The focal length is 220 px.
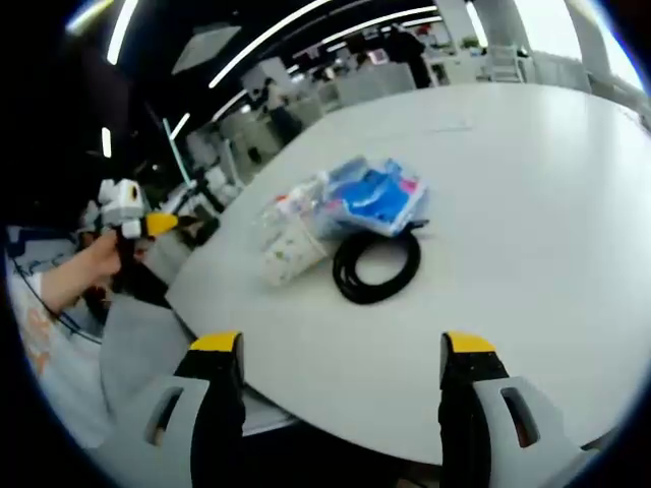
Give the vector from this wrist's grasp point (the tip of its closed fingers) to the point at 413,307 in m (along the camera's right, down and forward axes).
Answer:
(0.063, 0.013, 0.066)

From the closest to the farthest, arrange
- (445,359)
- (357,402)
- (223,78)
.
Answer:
(445,359) < (357,402) < (223,78)

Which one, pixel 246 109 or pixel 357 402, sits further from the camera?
pixel 246 109

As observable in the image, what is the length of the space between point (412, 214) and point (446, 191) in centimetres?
8.1

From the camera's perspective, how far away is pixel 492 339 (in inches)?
5.28

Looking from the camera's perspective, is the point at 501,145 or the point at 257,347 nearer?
the point at 257,347

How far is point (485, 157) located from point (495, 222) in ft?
0.543

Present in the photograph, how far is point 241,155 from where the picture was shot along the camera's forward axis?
165.37 inches

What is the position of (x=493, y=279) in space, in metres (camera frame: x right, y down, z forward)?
(0.154, 0.041, 0.170)

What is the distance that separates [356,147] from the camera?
1.749 ft

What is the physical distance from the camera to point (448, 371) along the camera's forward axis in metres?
0.068

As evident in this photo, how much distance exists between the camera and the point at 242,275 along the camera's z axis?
35.3 cm

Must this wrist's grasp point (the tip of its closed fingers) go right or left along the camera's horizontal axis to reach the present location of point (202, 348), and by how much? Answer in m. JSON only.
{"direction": "left", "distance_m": 0.076}

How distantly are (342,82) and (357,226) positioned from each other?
115.9 cm

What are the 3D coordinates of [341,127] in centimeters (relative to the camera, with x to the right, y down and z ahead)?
(1.4, -41.8, 74.5)

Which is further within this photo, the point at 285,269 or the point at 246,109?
the point at 246,109

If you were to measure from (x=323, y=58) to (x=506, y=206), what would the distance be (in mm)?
3802

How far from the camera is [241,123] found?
12.326 feet

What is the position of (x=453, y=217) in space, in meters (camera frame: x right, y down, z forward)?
(0.147, -0.026, 0.246)

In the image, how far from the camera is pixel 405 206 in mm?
259

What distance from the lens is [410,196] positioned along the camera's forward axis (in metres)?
0.279

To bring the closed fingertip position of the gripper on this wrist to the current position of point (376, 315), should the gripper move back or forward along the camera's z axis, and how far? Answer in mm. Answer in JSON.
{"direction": "forward", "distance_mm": 77}

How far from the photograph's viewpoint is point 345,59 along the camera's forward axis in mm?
2498

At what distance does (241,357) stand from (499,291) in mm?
215

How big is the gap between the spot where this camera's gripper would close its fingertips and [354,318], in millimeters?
90

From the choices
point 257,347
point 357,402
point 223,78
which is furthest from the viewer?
point 223,78

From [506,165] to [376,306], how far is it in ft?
1.012
